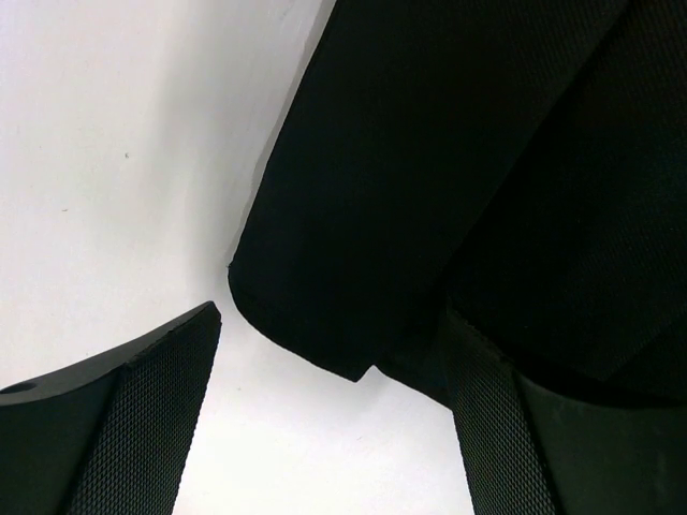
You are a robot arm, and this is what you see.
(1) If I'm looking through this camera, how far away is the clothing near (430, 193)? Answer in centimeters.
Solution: It's 12.5 cm away.
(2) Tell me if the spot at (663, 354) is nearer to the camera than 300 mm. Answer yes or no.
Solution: Yes.
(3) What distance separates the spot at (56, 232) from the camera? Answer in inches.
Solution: 6.4 in from the camera.
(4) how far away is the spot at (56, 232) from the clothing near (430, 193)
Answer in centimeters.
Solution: Just about 14.4 cm.
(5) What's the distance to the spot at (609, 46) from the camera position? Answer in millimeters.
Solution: 100 mm.
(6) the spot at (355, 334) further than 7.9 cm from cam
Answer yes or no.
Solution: Yes.
